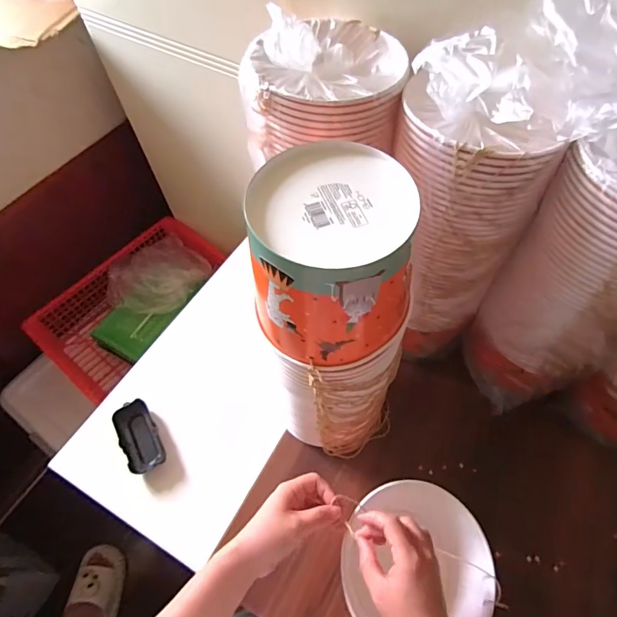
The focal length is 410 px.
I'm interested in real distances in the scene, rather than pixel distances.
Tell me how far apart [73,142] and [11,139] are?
0.14 metres

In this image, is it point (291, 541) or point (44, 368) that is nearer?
point (291, 541)

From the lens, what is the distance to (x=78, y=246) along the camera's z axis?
1161 millimetres

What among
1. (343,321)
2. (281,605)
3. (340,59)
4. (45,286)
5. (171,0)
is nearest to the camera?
(343,321)

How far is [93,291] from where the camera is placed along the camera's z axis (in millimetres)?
1169

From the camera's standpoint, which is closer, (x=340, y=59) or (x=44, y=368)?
(x=340, y=59)

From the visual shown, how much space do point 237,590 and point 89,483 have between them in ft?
1.15

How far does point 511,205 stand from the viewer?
386mm

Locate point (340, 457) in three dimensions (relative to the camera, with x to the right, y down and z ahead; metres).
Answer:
(0.051, 0.227, 0.639)

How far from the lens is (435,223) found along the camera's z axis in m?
0.42

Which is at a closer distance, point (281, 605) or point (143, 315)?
point (281, 605)

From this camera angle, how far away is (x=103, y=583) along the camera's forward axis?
1.14 meters

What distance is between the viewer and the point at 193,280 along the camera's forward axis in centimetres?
110.8

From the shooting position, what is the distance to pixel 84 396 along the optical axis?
3.488 feet

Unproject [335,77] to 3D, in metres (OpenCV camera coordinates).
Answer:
(0.028, -0.232, 0.400)

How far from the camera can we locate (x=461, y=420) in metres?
0.65

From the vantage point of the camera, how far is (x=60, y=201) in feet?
3.50

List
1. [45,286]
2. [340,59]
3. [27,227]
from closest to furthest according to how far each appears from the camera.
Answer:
1. [340,59]
2. [27,227]
3. [45,286]

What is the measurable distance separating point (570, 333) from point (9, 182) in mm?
1125

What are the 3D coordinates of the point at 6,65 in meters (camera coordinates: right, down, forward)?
(-0.591, -0.481, 0.827)

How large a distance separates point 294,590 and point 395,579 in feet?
0.81

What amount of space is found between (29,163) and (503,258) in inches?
40.58

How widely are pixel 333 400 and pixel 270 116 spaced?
12.10 inches
